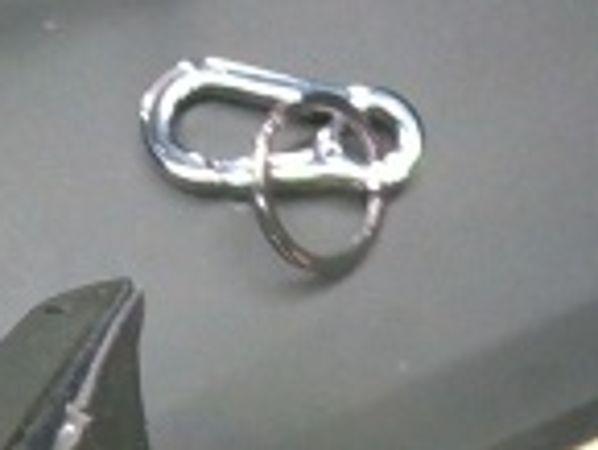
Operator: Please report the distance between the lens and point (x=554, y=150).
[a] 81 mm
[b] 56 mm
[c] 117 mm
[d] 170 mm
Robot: d
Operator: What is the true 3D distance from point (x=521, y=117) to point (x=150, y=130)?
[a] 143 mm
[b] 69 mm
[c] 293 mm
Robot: b
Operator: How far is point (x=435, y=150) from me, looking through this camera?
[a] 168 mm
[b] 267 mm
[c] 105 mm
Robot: a
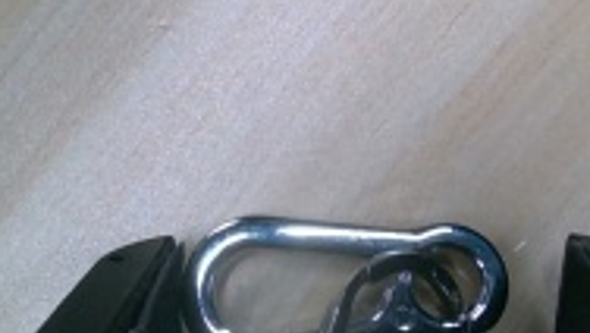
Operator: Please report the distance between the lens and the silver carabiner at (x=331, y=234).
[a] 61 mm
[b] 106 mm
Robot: b
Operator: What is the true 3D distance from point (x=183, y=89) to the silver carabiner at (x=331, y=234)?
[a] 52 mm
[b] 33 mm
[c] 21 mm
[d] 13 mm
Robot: b
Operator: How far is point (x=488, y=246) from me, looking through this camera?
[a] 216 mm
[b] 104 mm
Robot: b
